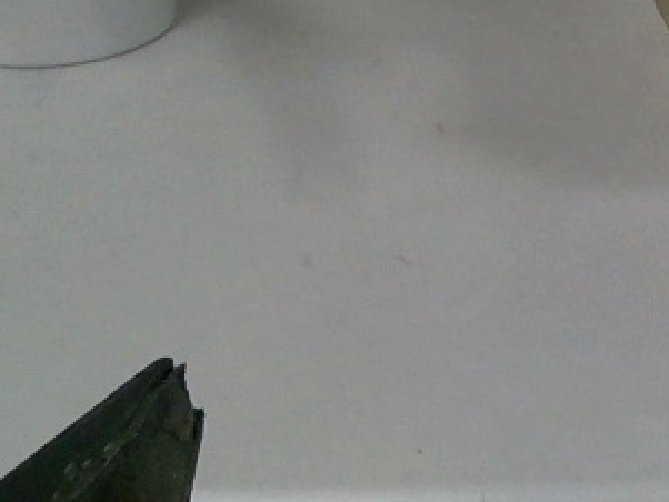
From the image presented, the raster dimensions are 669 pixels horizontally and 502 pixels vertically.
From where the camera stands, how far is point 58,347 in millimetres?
341

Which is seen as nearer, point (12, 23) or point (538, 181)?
point (538, 181)

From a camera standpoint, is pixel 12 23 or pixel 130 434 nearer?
pixel 130 434

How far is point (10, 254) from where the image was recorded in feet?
1.290

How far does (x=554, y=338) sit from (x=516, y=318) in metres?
0.018

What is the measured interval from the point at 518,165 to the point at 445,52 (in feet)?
0.486

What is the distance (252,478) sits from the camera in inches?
11.17

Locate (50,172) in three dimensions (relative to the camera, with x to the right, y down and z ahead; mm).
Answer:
(-135, -38, 449)

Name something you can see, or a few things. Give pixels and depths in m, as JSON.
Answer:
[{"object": "table", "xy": [423, 292], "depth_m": 0.356}]

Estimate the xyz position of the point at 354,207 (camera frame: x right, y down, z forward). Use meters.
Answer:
(0.010, -0.020, 0.411)

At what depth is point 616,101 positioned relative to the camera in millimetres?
491

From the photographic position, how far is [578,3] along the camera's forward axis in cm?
62.6

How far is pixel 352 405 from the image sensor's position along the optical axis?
12.08 inches

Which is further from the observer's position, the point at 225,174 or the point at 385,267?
the point at 225,174

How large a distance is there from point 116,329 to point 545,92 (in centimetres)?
28.3

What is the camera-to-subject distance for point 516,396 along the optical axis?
30.5cm

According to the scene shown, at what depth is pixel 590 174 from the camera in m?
0.425

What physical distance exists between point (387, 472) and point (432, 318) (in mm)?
77
